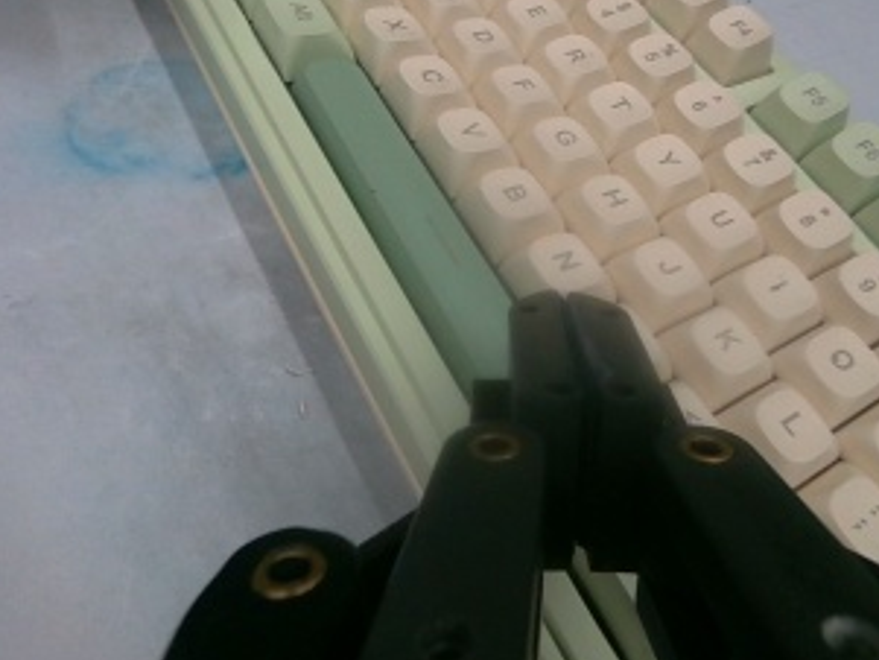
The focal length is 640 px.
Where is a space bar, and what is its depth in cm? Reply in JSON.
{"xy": [457, 293], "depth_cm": 11.6}
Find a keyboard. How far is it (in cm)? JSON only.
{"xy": [518, 135], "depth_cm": 14.3}
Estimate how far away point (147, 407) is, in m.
0.121
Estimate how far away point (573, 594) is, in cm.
8.3
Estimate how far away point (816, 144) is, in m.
0.154
